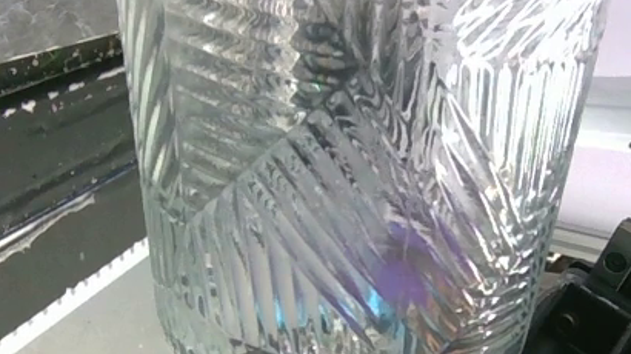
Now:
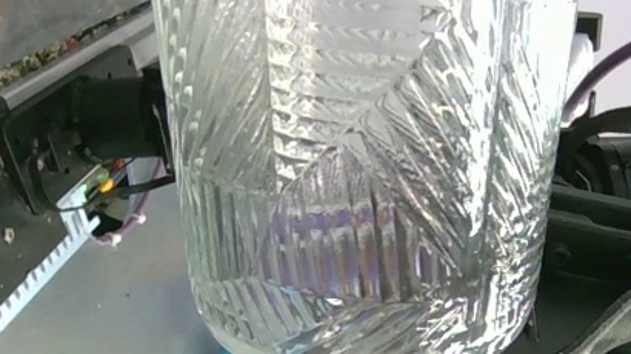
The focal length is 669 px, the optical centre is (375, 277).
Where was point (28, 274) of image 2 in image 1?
hidden
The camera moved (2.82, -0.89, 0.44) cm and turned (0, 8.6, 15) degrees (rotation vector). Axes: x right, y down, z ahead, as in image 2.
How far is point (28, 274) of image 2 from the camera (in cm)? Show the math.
Match in image 1: hidden, so can't triangulate
Depth ≈ 46.3 cm
